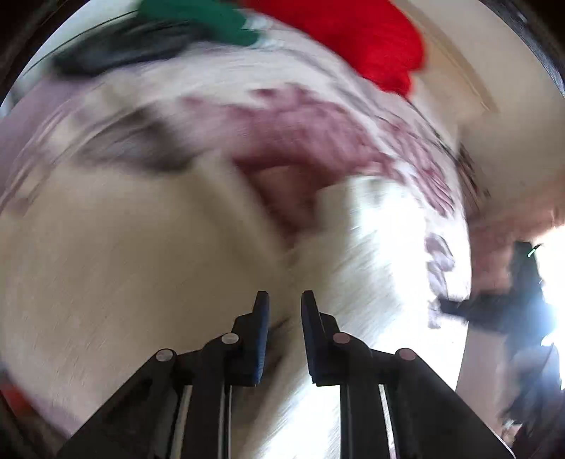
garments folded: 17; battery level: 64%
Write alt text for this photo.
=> A black two-fingered gripper hovers over rumpled pale cloth on a patterned surface in a blurry view.
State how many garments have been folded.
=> 17 garments
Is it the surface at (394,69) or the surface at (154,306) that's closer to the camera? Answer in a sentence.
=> In the comparison between the surface at (394,69) and the surface at (154,306), the closer to the camera is the surface at (154,306).
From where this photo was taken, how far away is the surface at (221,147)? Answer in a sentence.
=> From the lens, the surface at (221,147) is about 0.243 metres away.
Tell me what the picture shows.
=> The picture shows a blurry view of crumpled light-coloured fabric lying on a floral-patterned cover, with a red item at the top and dark gripper fingers at the bottom.
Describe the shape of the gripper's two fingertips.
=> Narrow and tapering upward
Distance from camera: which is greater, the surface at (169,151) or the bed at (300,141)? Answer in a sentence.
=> Ranking the surface at (169,151) and the bed at (300,141) by depth, the farther comes out as the bed at (300,141).
